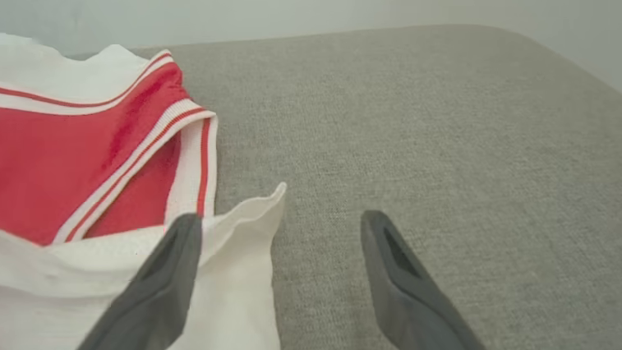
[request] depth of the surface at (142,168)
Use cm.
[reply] 18.8 centimeters
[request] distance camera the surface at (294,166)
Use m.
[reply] 0.204 meters
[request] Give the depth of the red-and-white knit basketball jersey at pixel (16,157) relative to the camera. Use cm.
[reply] 19.6 centimeters
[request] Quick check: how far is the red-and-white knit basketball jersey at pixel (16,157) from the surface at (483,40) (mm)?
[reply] 381 millimeters
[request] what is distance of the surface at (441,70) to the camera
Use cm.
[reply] 31.0 centimeters
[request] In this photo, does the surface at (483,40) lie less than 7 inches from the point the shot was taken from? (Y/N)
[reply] N
